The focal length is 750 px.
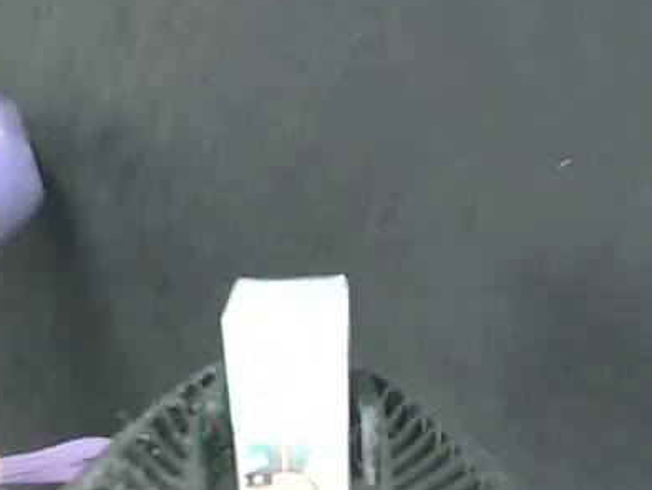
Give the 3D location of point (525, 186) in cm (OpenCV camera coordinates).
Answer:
(7.1, -2.1, 26.8)

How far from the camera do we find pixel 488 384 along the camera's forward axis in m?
0.257

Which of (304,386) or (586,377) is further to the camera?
(586,377)

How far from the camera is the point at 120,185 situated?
0.262 meters

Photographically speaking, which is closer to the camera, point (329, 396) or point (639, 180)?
point (329, 396)

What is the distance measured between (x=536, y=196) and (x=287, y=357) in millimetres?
173

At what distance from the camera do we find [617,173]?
0.884 ft

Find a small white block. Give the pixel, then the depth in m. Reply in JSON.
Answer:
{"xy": [291, 482], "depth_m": 0.124}

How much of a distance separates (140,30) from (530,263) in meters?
0.159

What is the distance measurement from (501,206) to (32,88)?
0.168 metres

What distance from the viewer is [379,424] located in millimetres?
118

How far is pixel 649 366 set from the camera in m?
0.259

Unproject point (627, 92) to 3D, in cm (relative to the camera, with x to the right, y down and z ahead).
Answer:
(10.9, -5.5, 27.4)

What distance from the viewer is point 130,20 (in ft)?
0.887

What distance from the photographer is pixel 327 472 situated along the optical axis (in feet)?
0.406

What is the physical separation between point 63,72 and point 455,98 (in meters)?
0.137

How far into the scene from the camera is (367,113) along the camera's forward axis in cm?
26.9
